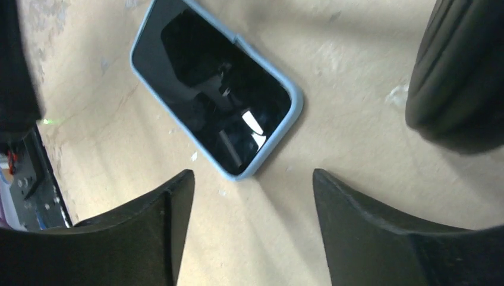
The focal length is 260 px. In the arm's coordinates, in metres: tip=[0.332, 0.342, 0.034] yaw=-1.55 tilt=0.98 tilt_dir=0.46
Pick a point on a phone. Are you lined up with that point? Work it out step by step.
Phone: at (232, 99)
Where the gripper would land if lowered straight down: (271, 169)
Gap right in the image ≈ -0.023 m
Gap up in the image ≈ 0.044 m
Image right, in the arm's axes = (cos(yaw), sin(yaw)) = (cos(-1.55), sin(-1.55)) = (0.021, -1.000)
Image up, in the arm's axes = (-sin(yaw), cos(yaw)) = (1.000, 0.021)
Move = gap right × image right + gap up × image up = -0.023 × (0.021, -1.000) + 0.044 × (1.000, 0.021) = (0.044, 0.024) m
New position = tip + move = (0.332, 0.342) + (0.044, 0.024) = (0.376, 0.366) m
Length of the move = √(0.044² + 0.024²) = 0.050 m
Lined up (within 0.02 m)? 0.050 ≥ 0.02, so no
